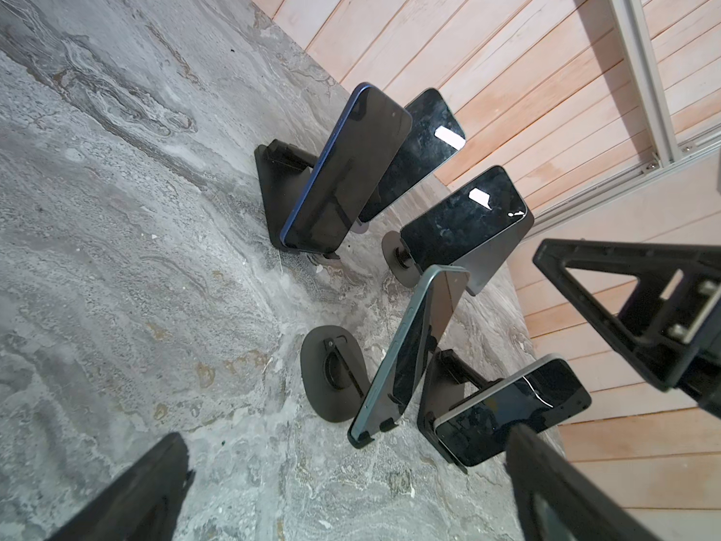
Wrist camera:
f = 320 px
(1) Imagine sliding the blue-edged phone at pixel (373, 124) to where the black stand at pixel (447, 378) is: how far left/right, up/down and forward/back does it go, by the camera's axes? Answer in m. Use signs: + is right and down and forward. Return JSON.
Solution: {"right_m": 0.111, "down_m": 0.248, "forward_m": 0.162}
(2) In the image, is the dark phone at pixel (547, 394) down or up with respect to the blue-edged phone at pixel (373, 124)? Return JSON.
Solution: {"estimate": "down"}
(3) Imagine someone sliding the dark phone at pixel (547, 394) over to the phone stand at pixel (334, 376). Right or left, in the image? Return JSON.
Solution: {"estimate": "left"}
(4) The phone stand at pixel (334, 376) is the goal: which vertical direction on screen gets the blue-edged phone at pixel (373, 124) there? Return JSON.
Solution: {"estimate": "down"}
